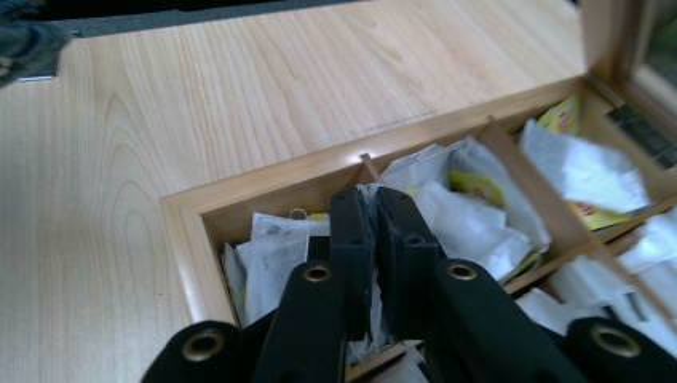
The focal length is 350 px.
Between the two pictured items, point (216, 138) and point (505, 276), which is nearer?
point (505, 276)

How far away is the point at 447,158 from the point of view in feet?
0.532

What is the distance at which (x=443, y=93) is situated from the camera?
28.2cm

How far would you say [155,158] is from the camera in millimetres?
218

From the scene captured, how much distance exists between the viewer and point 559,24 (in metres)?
0.363

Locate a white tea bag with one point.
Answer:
[368, 195]

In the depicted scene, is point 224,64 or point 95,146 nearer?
point 95,146

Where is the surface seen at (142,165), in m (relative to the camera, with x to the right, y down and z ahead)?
(-0.121, -0.016, 0.214)

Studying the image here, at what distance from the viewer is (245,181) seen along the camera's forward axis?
0.131 meters

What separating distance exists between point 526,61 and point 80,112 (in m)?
0.365

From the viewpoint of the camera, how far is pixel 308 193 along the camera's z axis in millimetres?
143

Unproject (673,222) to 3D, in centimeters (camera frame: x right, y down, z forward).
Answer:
(15.4, 1.4, 15.9)

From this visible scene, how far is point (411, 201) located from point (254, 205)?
64mm

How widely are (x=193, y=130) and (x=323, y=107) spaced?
0.092 m

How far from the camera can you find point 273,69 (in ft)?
0.898

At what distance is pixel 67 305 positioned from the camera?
168mm

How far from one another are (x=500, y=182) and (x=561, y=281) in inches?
1.77

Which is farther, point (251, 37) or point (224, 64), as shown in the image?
point (251, 37)
